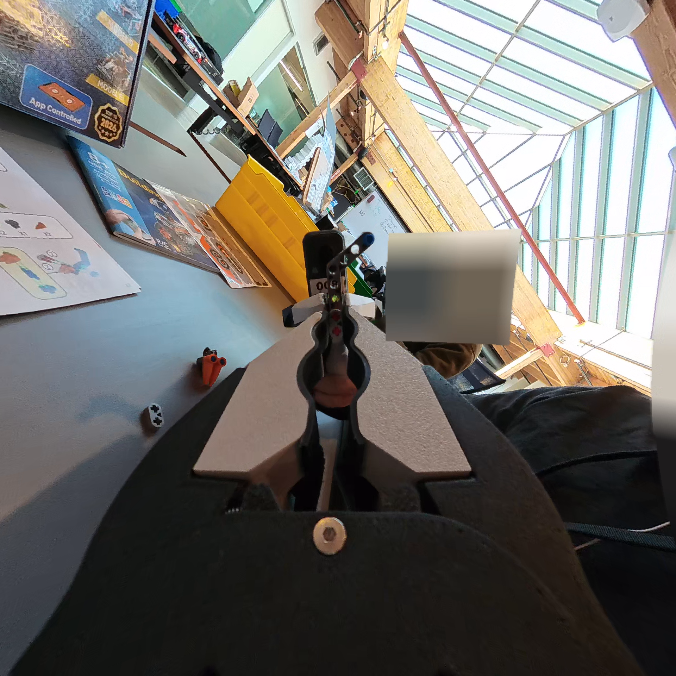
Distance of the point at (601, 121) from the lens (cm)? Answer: 466.3cm
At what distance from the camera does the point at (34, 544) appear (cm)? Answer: 10.1cm
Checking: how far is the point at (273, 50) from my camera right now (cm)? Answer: 485.8cm
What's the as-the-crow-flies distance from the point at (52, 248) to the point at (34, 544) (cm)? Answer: 16.9cm
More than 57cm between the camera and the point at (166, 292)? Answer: no
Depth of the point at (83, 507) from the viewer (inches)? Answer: 4.6in
